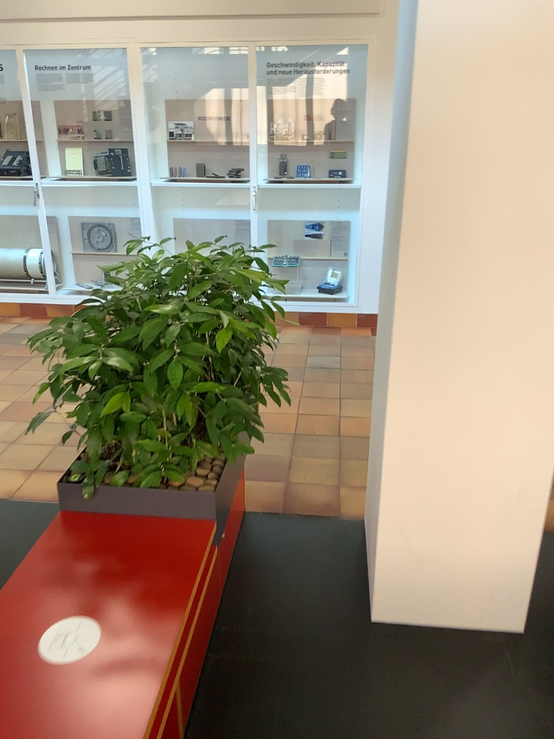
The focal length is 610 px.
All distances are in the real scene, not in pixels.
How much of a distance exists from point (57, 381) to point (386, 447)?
102 centimetres

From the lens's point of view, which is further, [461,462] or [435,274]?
[461,462]

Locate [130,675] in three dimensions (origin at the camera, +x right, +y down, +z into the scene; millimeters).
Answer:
(-319, 687, 1340)

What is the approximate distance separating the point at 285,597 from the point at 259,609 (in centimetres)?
11

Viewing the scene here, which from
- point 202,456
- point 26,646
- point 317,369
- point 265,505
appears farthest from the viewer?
point 317,369

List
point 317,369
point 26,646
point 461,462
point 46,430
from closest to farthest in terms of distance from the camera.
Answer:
point 26,646, point 461,462, point 46,430, point 317,369

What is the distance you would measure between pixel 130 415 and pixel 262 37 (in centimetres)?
363

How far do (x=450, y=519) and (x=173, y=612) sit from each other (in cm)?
88

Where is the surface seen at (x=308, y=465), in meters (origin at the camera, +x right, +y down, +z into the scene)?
(0.16, 0.51, 3.03)

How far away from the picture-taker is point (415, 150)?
1524 millimetres

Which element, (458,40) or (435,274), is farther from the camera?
(435,274)

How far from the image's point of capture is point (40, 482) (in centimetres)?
287

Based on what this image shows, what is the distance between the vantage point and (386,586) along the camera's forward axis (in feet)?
6.59

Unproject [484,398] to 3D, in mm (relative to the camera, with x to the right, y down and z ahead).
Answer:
(593, 105, 1740)

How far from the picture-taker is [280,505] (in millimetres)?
2725

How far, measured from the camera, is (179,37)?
4.48 meters

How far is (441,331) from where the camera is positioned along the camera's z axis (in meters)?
1.68

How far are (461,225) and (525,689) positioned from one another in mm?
1389

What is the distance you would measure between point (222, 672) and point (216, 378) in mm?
951

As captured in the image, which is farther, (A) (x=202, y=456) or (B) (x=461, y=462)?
(A) (x=202, y=456)

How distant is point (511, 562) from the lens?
6.31ft

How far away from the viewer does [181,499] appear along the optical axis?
1.88m

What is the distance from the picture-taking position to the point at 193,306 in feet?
5.90
